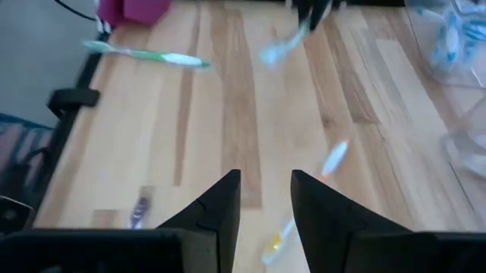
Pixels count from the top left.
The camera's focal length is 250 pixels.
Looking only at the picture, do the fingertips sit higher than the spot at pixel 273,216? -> Yes
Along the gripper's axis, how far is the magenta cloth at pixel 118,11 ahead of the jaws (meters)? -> 0.338 m
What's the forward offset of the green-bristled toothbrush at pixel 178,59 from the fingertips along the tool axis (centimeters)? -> 29.3 cm
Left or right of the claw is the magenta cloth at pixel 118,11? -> Left
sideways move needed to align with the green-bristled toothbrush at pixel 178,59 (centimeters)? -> Left by 10.9 cm
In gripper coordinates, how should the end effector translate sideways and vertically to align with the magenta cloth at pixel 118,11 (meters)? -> Left by 0.209 m / up by 0.106 m
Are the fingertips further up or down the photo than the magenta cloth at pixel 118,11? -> Down
